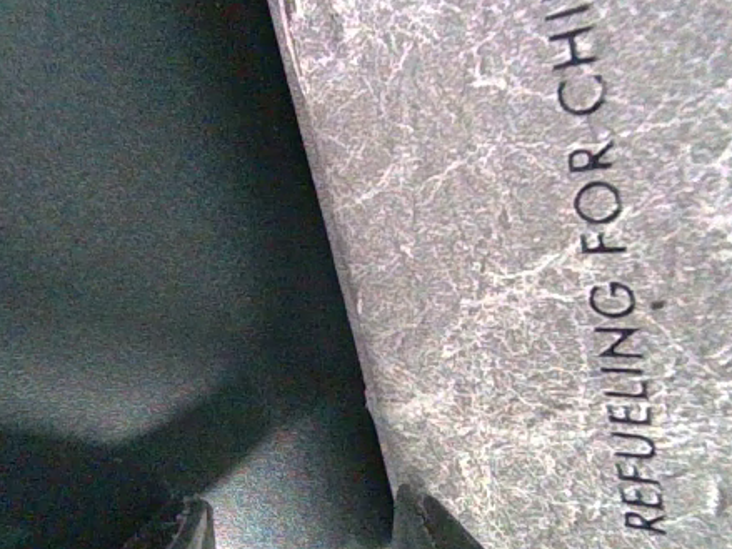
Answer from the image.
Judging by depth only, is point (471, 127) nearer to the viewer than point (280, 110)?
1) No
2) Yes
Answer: 2)
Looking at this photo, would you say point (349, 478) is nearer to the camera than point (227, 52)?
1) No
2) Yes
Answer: 1)
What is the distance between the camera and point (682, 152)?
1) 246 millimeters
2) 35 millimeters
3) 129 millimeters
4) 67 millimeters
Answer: 4)
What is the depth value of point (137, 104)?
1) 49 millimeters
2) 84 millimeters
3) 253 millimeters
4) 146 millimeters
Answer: 2)
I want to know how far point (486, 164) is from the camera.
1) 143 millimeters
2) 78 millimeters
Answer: 2)
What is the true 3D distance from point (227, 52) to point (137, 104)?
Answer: 17 millimeters.
